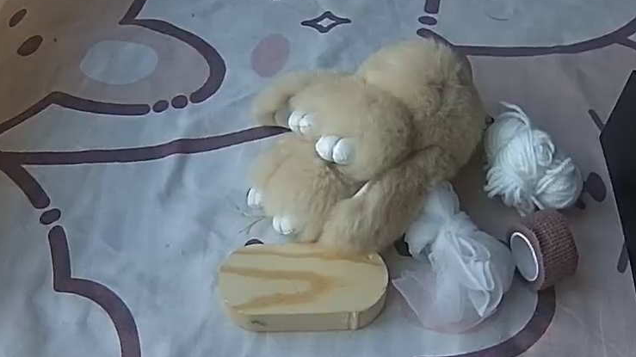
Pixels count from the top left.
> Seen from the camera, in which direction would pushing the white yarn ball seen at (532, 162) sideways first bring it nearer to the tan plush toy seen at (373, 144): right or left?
left
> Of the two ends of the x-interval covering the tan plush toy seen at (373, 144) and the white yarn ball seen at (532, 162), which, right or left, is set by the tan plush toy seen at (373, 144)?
left
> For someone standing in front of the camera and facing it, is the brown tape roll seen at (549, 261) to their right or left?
left
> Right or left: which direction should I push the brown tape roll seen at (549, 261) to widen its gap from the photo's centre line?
right
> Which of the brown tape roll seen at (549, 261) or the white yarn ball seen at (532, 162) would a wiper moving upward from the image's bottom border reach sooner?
the brown tape roll
